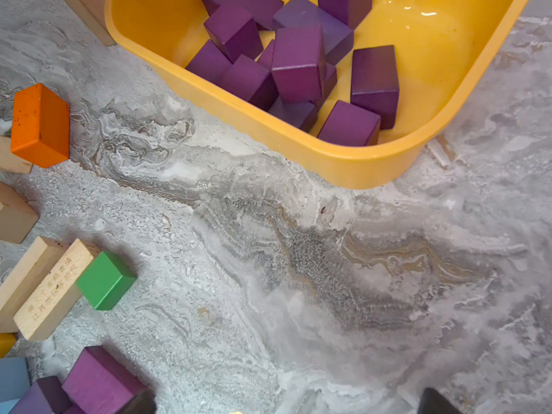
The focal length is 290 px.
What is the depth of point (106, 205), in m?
0.242
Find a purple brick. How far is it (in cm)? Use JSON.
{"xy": [42, 403], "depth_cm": 19.6}
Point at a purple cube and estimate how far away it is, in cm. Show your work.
Position in the image: (376, 84)
Endpoints: (351, 87), (399, 87)
Apparent size = 399 − 351 = 48 px
True size ≈ 2.9 cm
Distance = focal length × true size / apparent size = 290 × 2.9 / 48 = 17.5 cm
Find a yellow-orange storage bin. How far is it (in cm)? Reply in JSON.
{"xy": [446, 32], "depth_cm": 20.0}
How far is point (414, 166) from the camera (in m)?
0.191
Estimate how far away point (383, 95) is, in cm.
17.9
